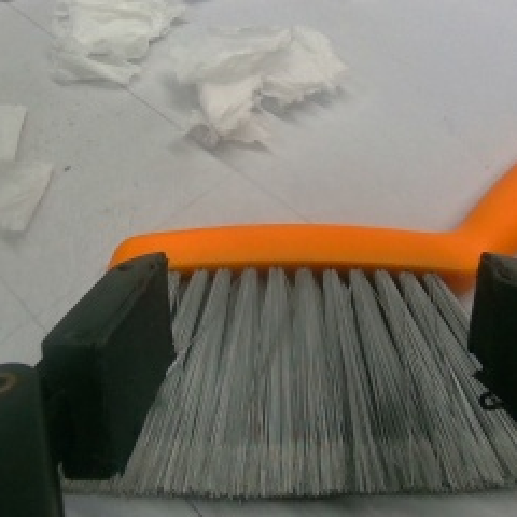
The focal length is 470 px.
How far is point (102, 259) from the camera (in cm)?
16.3
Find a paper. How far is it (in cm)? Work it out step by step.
Pixel: (253, 63)
Edges: (198, 89), (342, 75)
Apparent size = sqrt((342 - 198)^2 + (89 - 75)^2) = 145 px
True size: about 6.4 cm
Distance from the camera = focal length * true size / apparent size = 470 * 6.4 / 145 = 20.7 cm
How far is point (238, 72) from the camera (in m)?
0.201
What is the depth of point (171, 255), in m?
0.136
